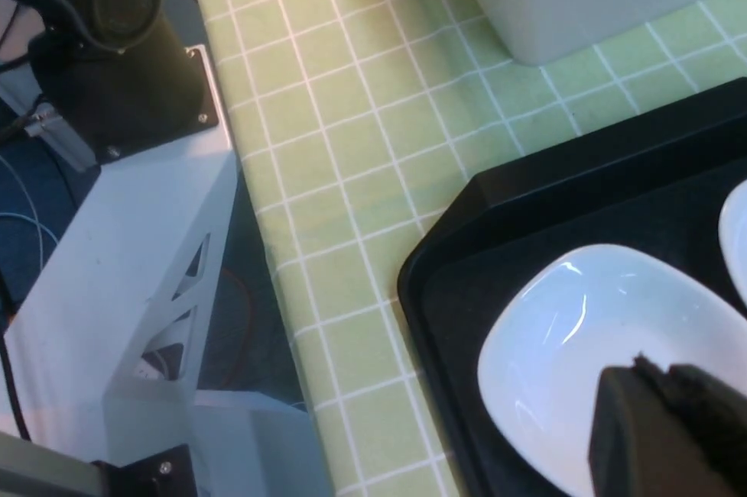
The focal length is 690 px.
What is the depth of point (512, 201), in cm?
39.7
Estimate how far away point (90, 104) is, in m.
0.473
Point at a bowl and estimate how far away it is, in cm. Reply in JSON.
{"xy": [610, 307], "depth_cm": 37.3}
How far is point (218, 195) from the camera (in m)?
0.523
